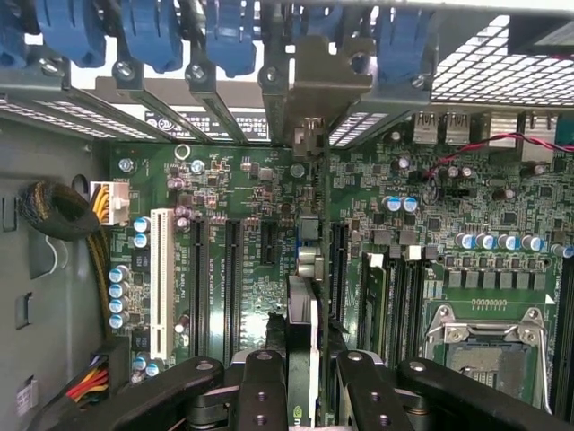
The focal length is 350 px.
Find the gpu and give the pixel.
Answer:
[302, 332]

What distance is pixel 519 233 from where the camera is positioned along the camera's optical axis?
0.695 ft

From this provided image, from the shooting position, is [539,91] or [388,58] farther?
[539,91]

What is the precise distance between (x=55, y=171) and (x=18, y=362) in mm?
86

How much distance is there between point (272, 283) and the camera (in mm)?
212

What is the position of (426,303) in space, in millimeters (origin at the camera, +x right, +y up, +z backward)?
(85, -51, -214)

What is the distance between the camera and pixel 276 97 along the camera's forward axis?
0.11 meters

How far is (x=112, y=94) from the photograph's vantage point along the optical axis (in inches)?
4.26

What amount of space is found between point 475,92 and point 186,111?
4.87 inches

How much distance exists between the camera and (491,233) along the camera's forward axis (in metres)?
0.21

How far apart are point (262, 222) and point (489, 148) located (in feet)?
0.43

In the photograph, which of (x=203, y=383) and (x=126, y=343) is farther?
(x=126, y=343)

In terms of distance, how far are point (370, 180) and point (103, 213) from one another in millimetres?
148

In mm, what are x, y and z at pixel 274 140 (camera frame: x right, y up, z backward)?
(-6, 42, -188)

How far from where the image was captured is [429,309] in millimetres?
214

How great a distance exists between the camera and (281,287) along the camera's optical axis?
8.35 inches

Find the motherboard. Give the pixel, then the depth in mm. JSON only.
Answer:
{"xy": [242, 189], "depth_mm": 208}

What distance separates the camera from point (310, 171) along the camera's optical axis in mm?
206

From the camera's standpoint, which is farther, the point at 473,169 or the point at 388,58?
the point at 473,169
